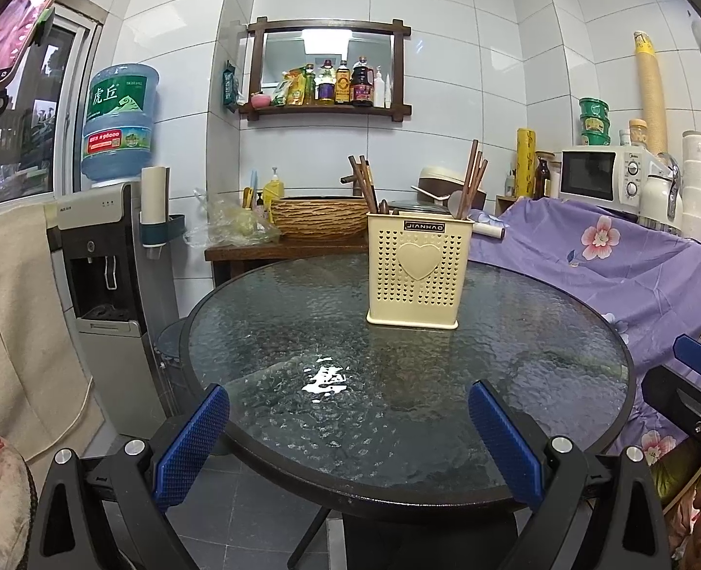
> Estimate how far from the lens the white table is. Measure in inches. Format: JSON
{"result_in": null}
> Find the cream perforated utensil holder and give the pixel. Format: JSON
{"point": [417, 272]}
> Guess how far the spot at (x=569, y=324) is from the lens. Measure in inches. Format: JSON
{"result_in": 16.8}
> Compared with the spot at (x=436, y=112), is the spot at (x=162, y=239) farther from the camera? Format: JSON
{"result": false}
